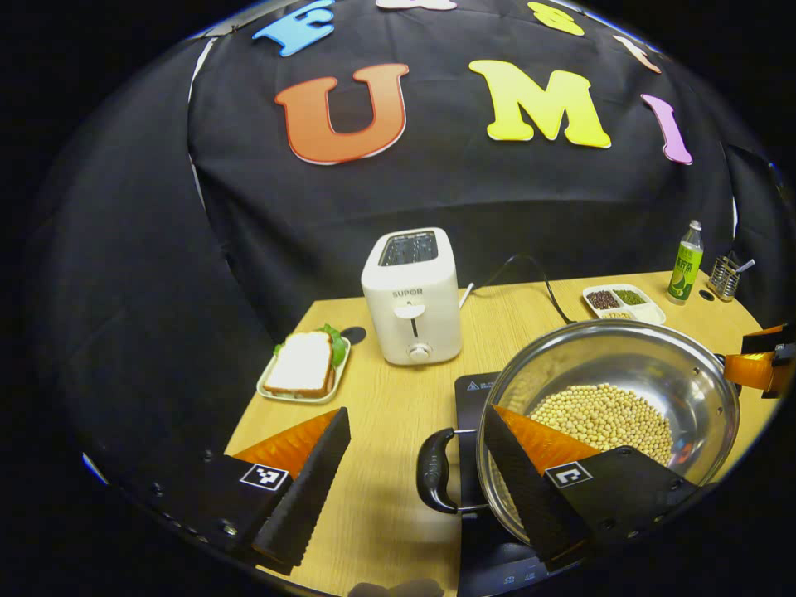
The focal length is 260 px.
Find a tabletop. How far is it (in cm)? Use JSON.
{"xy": [383, 414], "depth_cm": 30.0}
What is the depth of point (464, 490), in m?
0.170
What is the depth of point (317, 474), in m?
0.081
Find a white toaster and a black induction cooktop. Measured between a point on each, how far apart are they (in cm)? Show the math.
White toaster: at (412, 294), depth: about 30.0 cm
Black induction cooktop: at (473, 390), depth: about 27.1 cm
Difference across the image: about 13.6 cm
Depth difference = 30.0 - 27.1 = 2.9 cm
Straight-line distance = sqrt(difference across the image^2 + depth difference^2) = sqrt(13.6^2 + 2.9^2) = 13.9 cm
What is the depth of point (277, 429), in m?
0.275
